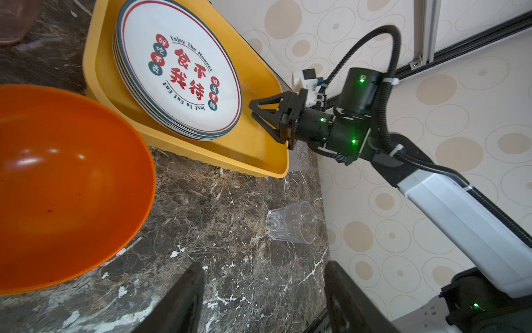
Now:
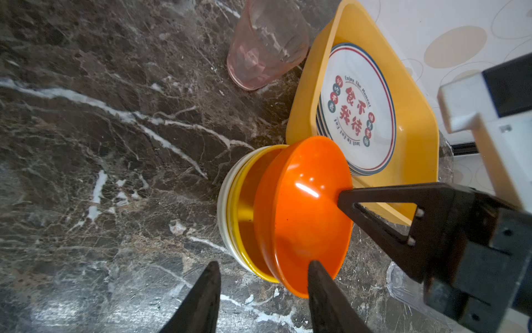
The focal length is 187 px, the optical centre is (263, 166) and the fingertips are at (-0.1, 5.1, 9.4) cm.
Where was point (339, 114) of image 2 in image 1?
[169, 77]
